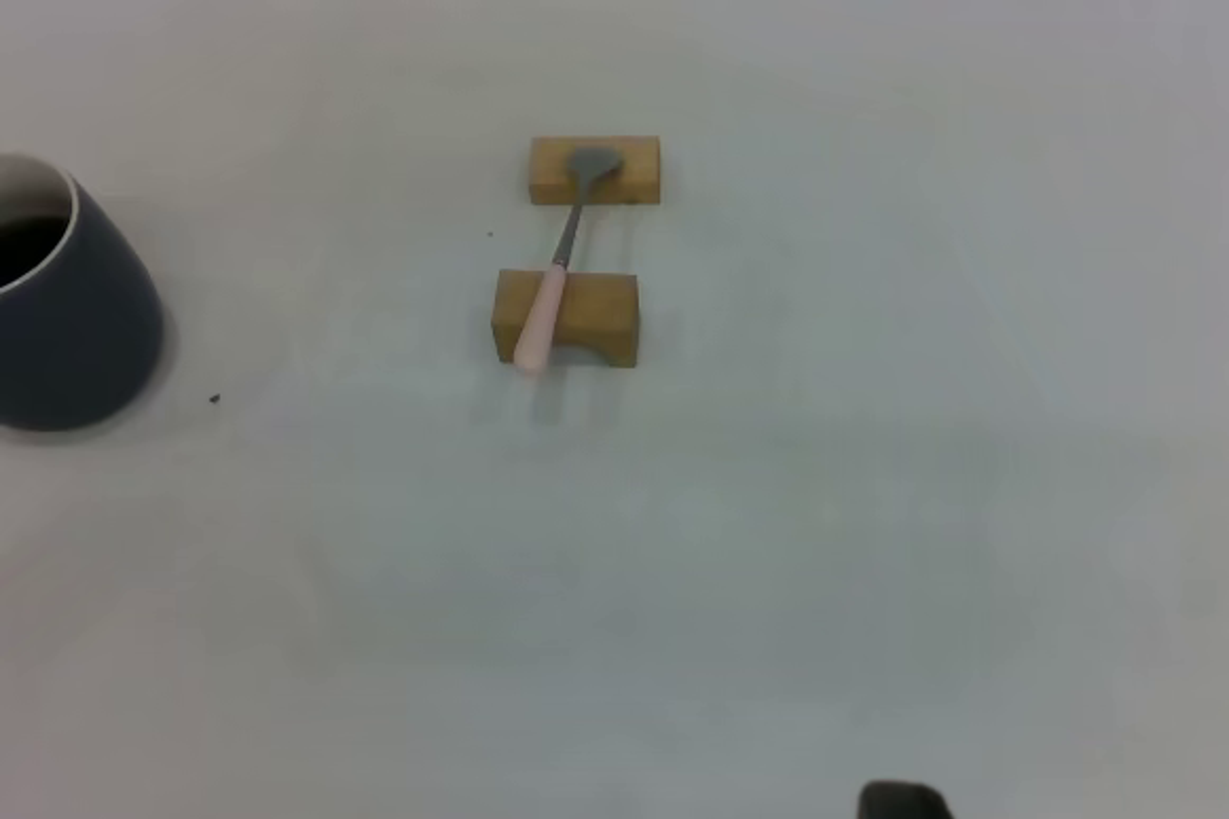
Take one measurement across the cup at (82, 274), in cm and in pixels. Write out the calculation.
Physical size: about 10.0 cm
Endpoints: (82, 185), (82, 426)
Size in pixels = 426 - 185 = 241 px
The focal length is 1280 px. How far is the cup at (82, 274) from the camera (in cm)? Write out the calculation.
Depth = focal length * physical size / size in pixels = 1280 * 10.0 / 241 = 53.1 cm
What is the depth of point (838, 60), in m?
0.654
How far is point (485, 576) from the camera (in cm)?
51.4
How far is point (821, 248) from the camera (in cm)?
59.6
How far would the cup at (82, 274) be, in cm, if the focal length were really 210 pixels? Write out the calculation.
Depth = focal length * physical size / size in pixels = 210 * 10.0 / 241 = 8.7 cm
